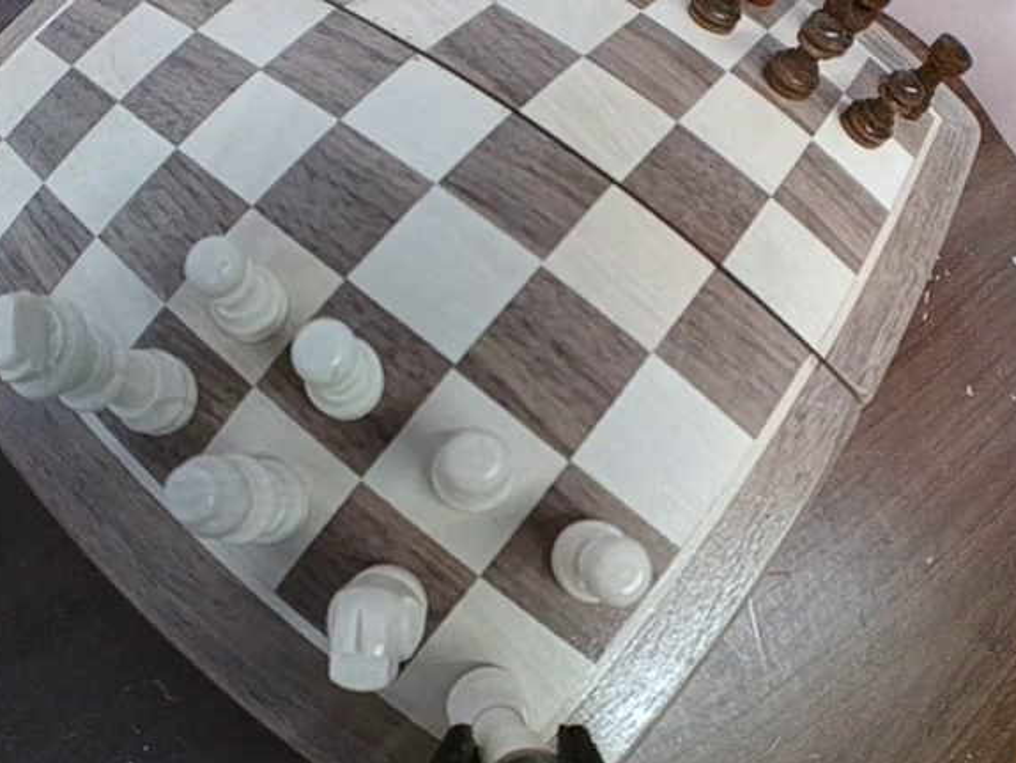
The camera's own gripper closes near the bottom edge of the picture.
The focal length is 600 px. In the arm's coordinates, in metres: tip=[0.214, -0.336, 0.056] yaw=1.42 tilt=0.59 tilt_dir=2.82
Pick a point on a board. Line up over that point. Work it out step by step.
Board: at (606, 255)
Going straight down, the gripper lands at: (519, 751)
Error right in the picture ≈ 0.020 m
Error up in the picture ≈ 0.099 m
Picture right, in the arm's axes = (cos(yaw), sin(yaw)) = (cos(1.42), sin(1.42)) = (0.150, 0.989)
Picture up, in the arm's axes = (-sin(yaw), cos(yaw)) = (-0.989, 0.150)
Move = error right * picture right + error up * picture up = 0.020 * (0.150, 0.989) + 0.099 * (-0.989, 0.150) = (-0.095, 0.035) m
Goal = tip + move = (0.214, -0.336) + (-0.095, 0.035) = (0.119, -0.301) m
Distance to move = sqrt((-0.095)^2 + 0.035^2) = 0.101 m
Lined up before the move (within 0.02 m)? 0.101 >= 0.02, so no
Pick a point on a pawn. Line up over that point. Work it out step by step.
Pawn: at (338, 367)
Going straight down, the gripper lands at: (519, 751)
Error right in the picture ≈ -0.031 m
Error up in the picture ≈ 0.064 m
Picture right, in the arm's axes = (cos(yaw), sin(yaw)) = (cos(1.42), sin(1.42)) = (0.150, 0.989)
Picture up, in the arm's axes = (-sin(yaw), cos(yaw)) = (-0.989, 0.150)
Move = error right * picture right + error up * picture up = -0.031 * (0.150, 0.989) + 0.064 * (-0.989, 0.150) = (-0.068, -0.021) m
Goal = tip + move = (0.214, -0.336) + (-0.068, -0.021) = (0.146, -0.357) m
Distance to move = sqrt((-0.068)^2 + (-0.021)^2) = 0.071 m
Lined up before the move (within 0.02 m)? 0.071 >= 0.02, so no
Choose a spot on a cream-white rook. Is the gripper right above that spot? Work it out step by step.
Cream-white rook: at (43, 346)
Going straight down, the gripper lands at: (519, 751)
Error right in the picture ≈ -0.072 m
Error up in the picture ≈ 0.061 m
Picture right, in the arm's axes = (cos(yaw), sin(yaw)) = (cos(1.42), sin(1.42)) = (0.150, 0.989)
Picture up, in the arm's axes = (-sin(yaw), cos(yaw)) = (-0.989, 0.150)
Move = error right * picture right + error up * picture up = -0.072 * (0.150, 0.989) + 0.061 * (-0.989, 0.150) = (-0.071, -0.062) m
Goal = tip + move = (0.214, -0.336) + (-0.071, -0.062) = (0.143, -0.398) m
Distance to move = sqrt((-0.071)^2 + (-0.062)^2) = 0.094 m
Lined up (within 0.02 m)? 0.094 >= 0.02, so no
